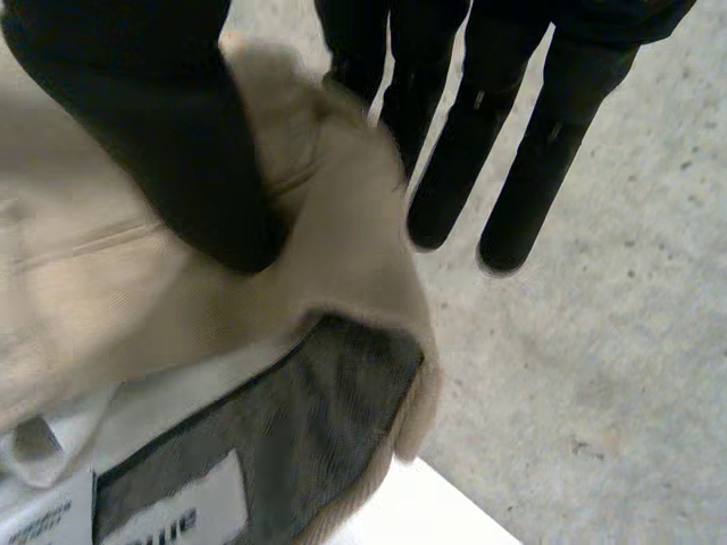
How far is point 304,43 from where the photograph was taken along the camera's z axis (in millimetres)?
520

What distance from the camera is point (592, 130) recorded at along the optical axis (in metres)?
0.421

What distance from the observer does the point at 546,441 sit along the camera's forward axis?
0.426 m

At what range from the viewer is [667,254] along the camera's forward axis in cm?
39.6

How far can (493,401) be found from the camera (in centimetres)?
44.3

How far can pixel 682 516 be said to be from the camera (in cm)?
38.7

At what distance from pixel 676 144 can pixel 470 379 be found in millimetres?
287

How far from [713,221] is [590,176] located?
0.107 m

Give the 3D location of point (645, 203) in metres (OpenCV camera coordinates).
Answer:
(0.260, -0.059, 0.404)

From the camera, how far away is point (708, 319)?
383mm

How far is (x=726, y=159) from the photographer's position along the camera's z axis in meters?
0.384

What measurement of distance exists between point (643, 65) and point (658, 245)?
168mm

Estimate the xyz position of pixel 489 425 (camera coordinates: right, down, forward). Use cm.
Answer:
(12.9, 15.6, 44.4)

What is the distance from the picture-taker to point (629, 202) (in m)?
0.408

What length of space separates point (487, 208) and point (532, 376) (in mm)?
171

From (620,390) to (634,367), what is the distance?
24 millimetres

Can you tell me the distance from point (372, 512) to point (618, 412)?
24.5 centimetres

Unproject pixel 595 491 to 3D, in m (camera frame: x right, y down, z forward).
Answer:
(0.219, 0.206, 0.411)
